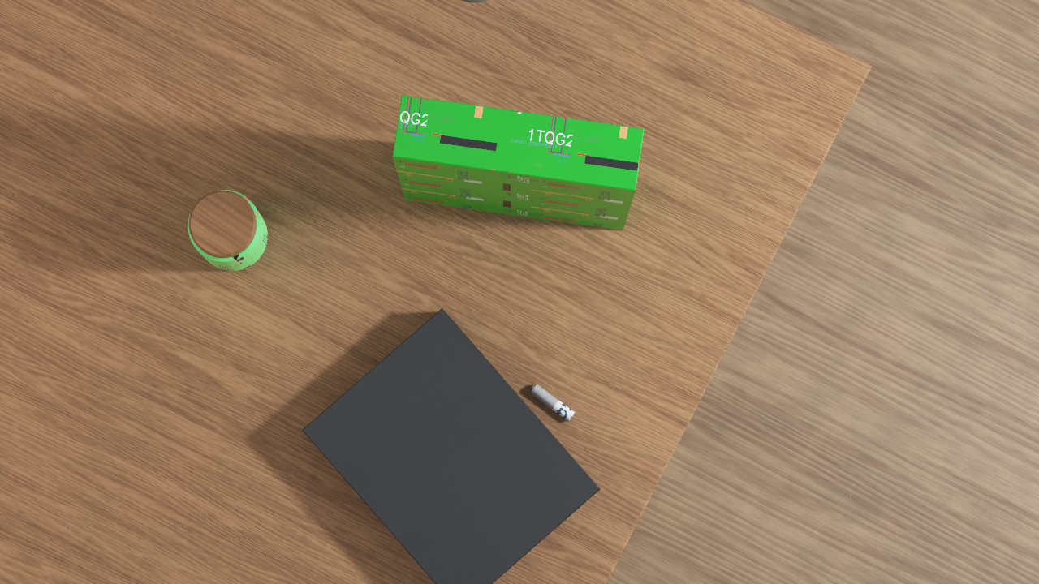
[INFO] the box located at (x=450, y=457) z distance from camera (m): 2.8
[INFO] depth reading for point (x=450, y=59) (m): 2.9
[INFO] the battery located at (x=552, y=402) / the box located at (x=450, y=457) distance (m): 0.1
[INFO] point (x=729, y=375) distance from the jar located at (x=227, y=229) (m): 1.0
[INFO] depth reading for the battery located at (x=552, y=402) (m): 2.9
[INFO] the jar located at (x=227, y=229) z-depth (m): 2.8
